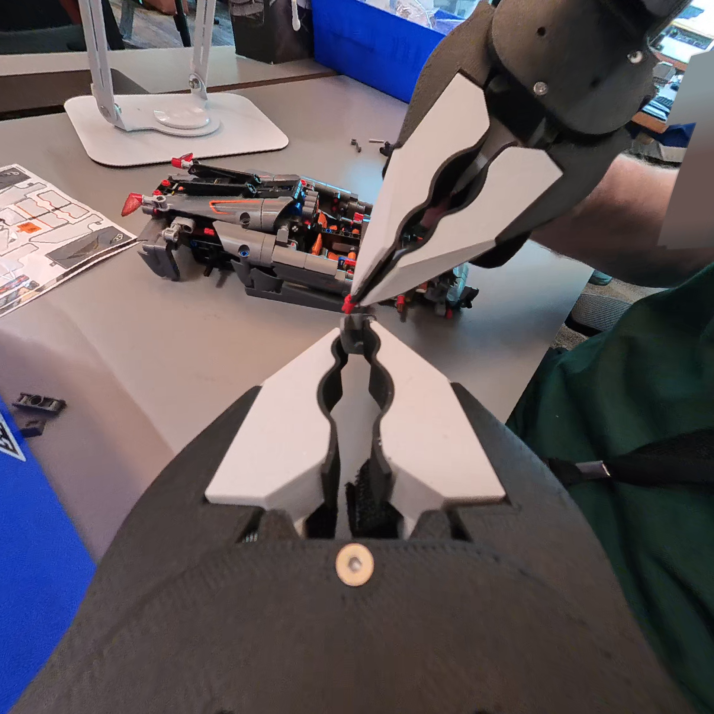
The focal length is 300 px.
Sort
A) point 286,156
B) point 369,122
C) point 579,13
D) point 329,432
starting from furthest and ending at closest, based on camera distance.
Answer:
point 369,122 → point 286,156 → point 579,13 → point 329,432

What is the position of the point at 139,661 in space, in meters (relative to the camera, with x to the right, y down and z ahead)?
(-0.029, 0.040, 0.040)

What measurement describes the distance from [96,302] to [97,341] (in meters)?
0.04

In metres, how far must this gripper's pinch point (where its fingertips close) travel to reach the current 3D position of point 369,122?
0.51

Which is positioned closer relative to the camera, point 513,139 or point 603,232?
point 513,139

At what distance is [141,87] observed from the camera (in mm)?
421

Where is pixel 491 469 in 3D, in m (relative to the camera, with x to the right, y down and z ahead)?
(0.031, 0.026, 0.069)

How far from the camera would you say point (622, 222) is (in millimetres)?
214

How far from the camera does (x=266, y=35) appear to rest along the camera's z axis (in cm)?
52.8

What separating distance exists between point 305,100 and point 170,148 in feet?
0.89

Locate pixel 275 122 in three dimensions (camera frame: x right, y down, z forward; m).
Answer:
(-0.118, -0.339, 0.433)

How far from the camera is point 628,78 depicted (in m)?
0.12

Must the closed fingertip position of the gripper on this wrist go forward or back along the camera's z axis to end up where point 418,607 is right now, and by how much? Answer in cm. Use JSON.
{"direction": "back", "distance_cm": 10.7}

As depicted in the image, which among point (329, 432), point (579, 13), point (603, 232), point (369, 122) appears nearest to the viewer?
point (329, 432)

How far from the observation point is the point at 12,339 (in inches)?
7.76

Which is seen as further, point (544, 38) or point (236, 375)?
point (236, 375)

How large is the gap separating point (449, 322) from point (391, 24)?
22.56 inches

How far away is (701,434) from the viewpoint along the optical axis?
0.14 m

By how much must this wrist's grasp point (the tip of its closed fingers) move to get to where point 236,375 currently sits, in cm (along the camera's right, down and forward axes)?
(-8.5, 2.8, 6.0)

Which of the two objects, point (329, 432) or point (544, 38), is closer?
point (329, 432)

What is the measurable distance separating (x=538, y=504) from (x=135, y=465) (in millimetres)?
200

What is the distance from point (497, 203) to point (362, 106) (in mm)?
549

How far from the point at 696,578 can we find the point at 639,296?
1903 mm

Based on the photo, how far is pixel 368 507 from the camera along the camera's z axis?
169 mm

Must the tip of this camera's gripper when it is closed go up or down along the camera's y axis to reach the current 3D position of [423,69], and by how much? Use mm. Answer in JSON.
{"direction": "up", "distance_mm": 106}

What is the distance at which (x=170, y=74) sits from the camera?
1.509 feet

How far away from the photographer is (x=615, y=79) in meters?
0.12
